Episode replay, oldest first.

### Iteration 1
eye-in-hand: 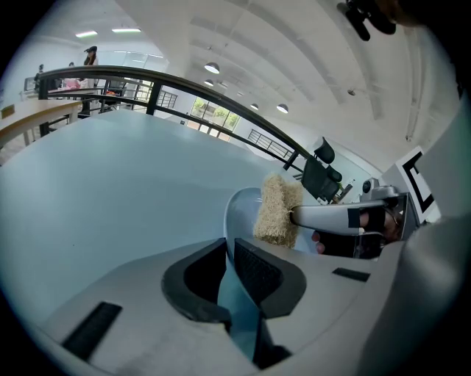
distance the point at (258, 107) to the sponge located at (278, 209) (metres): 7.9

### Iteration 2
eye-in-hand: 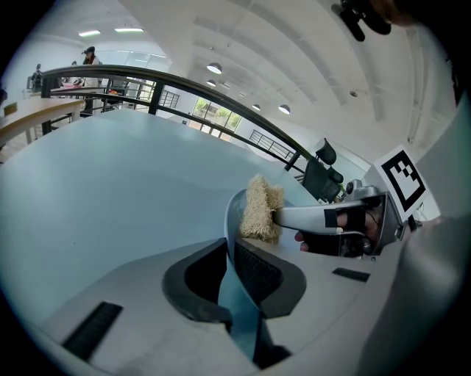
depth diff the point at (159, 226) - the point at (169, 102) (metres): -4.1

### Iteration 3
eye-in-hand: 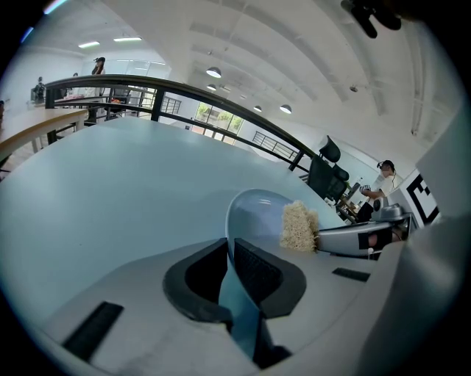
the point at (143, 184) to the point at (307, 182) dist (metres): 1.0
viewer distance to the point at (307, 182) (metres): 0.8
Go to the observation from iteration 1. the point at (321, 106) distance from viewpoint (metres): 3.2
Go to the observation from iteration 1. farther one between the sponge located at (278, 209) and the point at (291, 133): point at (291, 133)
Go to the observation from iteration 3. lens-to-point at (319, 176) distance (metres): 0.8
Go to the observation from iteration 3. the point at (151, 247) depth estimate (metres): 0.1
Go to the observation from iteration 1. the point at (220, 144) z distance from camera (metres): 0.5
